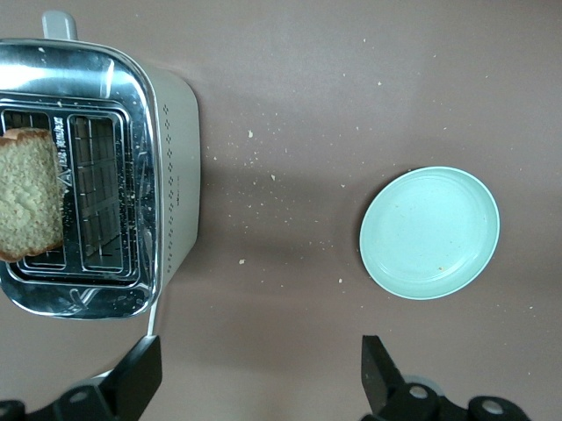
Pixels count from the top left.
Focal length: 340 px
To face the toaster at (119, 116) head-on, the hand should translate 12.3 cm left and 13.2 cm up.
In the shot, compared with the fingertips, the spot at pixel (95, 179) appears higher.
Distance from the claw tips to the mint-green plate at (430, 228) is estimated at 40.3 cm.
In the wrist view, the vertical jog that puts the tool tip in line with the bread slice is 7.7 cm up.
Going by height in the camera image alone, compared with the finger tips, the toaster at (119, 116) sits higher.
